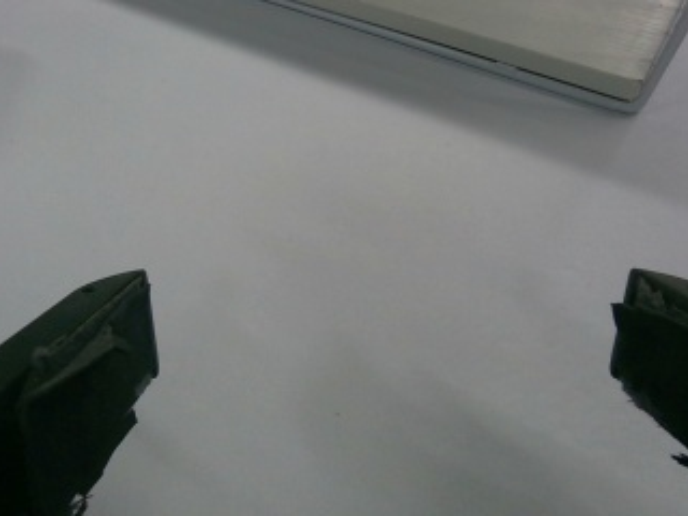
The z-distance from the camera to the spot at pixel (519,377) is five inches.
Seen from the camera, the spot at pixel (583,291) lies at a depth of six inches.
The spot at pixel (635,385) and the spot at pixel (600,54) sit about seven inches from each other.
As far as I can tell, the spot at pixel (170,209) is seven inches from the camera.
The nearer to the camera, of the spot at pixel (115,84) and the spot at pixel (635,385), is the spot at pixel (635,385).
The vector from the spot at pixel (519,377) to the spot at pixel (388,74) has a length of six inches.
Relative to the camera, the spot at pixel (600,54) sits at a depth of eight inches.
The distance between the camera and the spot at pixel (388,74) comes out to nine inches.
